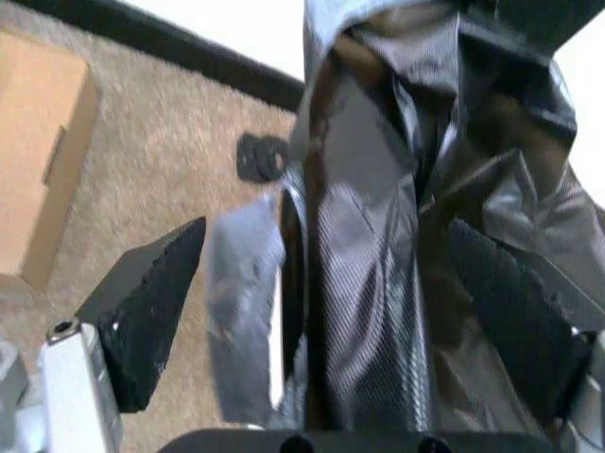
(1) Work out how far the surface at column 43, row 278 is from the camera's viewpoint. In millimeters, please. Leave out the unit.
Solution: 293
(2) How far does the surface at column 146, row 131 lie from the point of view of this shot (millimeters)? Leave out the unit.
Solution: 394
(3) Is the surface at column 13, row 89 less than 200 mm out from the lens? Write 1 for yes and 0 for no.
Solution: 0
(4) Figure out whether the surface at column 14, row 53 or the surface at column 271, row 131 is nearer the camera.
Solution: surface at column 14, row 53
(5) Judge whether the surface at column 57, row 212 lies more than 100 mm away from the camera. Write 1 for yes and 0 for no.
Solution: 1
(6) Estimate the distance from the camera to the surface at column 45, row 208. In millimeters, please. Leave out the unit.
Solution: 281
